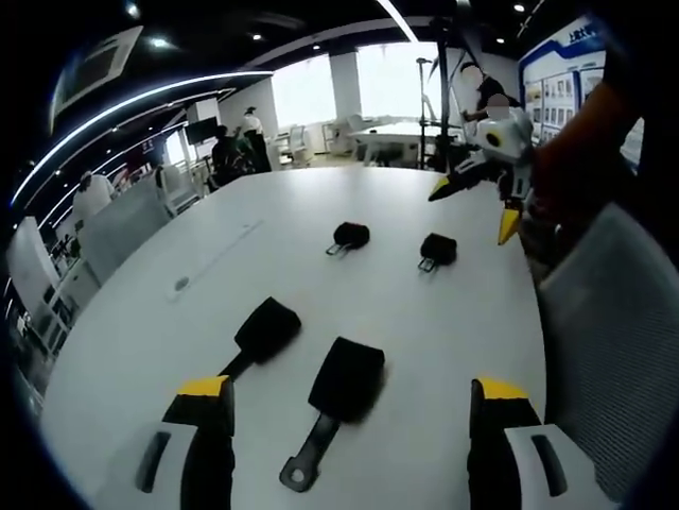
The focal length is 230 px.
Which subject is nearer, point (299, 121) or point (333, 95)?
point (333, 95)

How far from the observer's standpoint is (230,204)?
2.190ft

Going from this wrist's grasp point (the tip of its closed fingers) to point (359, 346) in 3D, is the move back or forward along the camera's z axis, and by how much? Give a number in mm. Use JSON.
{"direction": "forward", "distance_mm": 84}

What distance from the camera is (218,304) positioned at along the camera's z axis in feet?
1.002

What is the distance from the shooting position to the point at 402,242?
36.5 cm

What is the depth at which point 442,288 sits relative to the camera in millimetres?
278

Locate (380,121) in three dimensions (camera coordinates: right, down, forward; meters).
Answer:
(0.539, -2.641, 3.292)

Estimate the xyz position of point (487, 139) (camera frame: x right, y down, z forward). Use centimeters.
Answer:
(19.4, -18.6, 23.2)

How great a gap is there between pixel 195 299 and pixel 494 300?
46.3cm

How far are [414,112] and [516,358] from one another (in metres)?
4.321

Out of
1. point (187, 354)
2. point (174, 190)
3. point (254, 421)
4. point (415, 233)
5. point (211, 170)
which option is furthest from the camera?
point (211, 170)

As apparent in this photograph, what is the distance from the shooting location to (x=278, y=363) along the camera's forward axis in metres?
0.225

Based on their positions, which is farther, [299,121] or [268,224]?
[299,121]

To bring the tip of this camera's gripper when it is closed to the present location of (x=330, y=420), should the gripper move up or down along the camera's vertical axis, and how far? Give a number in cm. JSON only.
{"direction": "down", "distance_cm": 7.5}

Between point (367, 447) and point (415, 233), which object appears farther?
point (415, 233)

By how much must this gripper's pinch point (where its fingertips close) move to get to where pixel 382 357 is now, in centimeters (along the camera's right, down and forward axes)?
(2.6, 1.9, 7.6)

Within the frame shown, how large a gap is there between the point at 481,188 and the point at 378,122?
11.603 ft

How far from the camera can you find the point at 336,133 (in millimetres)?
3840

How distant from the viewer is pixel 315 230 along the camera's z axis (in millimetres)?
431

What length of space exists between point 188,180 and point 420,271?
2935 millimetres

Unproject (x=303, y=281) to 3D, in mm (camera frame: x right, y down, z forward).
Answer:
(-67, 13, 323)

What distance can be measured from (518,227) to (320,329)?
0.930ft

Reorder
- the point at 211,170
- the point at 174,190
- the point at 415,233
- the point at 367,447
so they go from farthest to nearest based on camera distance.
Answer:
the point at 211,170 > the point at 174,190 > the point at 415,233 > the point at 367,447

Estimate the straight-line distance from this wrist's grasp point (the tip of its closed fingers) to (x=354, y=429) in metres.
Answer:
0.097

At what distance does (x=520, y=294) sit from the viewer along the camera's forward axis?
9.69 inches

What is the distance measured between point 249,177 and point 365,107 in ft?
12.188

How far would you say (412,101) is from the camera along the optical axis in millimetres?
3055
